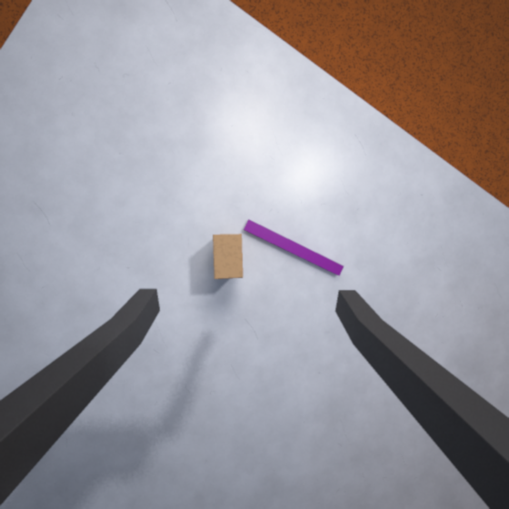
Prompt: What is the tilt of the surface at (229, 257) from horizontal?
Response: 0°

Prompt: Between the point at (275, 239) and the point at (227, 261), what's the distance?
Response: 9.5 centimetres

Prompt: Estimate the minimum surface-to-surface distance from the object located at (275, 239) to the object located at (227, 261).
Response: 1.1 centimetres

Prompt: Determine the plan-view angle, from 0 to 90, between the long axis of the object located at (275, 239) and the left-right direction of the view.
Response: 25°

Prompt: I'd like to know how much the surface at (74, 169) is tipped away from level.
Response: 0°

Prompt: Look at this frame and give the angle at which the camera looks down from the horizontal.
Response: 82°

